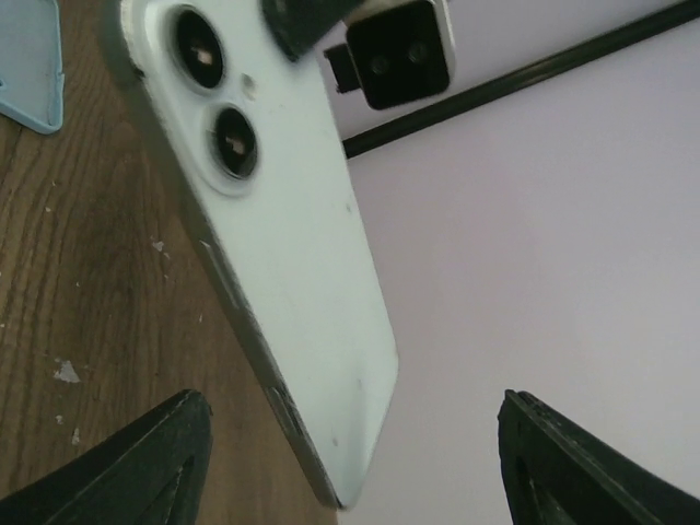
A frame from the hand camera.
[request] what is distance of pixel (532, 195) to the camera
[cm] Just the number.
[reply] 70.3
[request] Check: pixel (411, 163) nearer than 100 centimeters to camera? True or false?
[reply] True
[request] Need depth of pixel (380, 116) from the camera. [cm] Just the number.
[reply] 85.4
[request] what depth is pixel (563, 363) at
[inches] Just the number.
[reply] 22.6
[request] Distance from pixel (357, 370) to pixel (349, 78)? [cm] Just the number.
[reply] 14.1
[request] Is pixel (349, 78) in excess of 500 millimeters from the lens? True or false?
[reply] False
